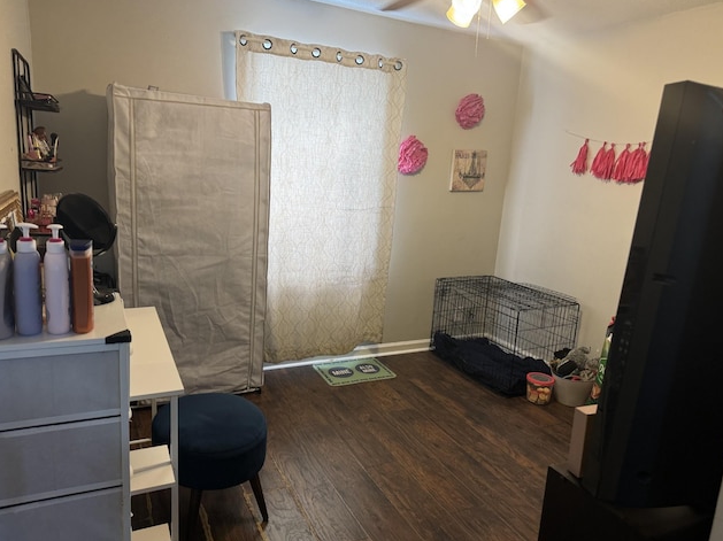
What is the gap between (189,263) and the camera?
2778 mm

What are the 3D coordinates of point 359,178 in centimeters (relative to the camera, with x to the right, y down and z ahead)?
(-2, -61, 345)

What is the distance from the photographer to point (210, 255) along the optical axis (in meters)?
2.81

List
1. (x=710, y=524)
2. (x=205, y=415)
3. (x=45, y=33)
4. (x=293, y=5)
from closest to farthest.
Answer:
(x=710, y=524)
(x=205, y=415)
(x=45, y=33)
(x=293, y=5)

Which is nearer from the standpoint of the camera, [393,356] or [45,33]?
[45,33]

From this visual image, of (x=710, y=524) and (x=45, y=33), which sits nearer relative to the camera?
(x=710, y=524)

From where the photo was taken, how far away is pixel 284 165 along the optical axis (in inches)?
127

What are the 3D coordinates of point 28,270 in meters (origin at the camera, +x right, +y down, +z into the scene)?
(-0.80, 0.00, 1.26)

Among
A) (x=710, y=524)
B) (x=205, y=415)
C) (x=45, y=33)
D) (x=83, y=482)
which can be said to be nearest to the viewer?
(x=710, y=524)

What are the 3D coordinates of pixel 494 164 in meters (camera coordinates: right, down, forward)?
(1.02, -0.81, 4.01)

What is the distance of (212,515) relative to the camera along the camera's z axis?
2.11m

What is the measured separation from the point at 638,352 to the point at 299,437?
84.1 inches

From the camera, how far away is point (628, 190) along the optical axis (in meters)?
3.16

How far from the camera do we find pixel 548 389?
3.21m

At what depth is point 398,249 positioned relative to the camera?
3.81m

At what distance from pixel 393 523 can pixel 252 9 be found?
9.13 feet

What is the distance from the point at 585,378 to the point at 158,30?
3171 mm

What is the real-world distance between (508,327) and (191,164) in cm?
264

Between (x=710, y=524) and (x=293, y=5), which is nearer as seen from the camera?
(x=710, y=524)

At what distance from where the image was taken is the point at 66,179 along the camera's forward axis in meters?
2.79

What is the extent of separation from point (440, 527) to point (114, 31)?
2.89 meters

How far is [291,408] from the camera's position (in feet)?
9.88

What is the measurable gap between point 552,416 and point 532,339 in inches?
35.0
